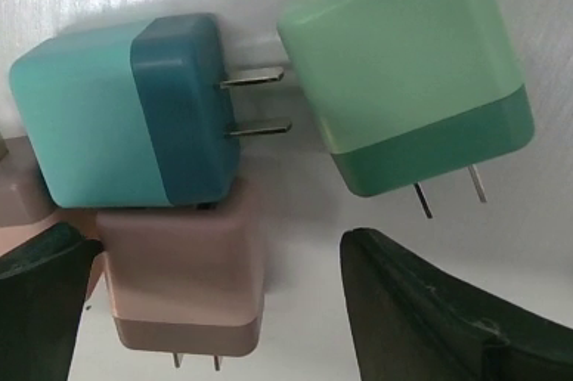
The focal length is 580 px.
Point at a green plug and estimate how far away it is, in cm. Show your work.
Location: (405, 59)
Endpoints: (319, 125), (510, 42)
Size in the image = √((510 - 319)² + (125 - 42)²) = 208 px
True size ≈ 4.0 cm
Distance = focal length · true size / size in the image = 580 · 4.0 / 208 = 11.2 cm
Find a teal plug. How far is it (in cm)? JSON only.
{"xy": [132, 133], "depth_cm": 13.0}
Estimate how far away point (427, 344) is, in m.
0.09
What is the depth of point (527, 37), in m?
0.13
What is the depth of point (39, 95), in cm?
13.2
